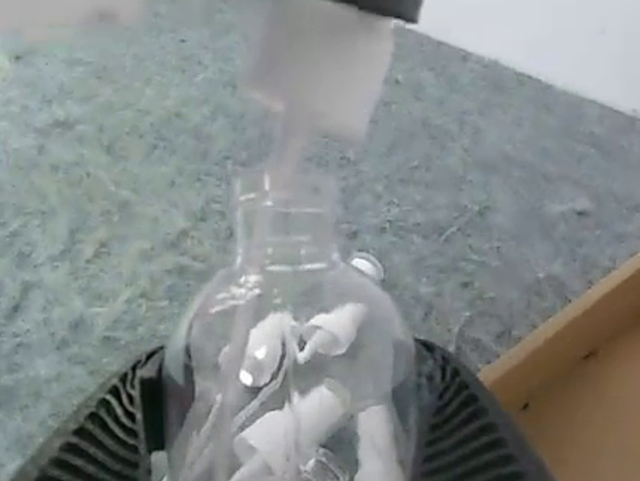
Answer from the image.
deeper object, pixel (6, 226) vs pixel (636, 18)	pixel (636, 18)
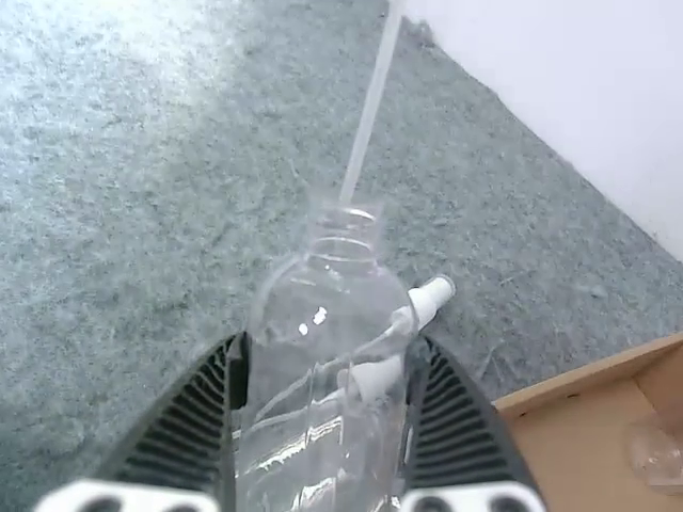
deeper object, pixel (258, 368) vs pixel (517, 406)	pixel (517, 406)
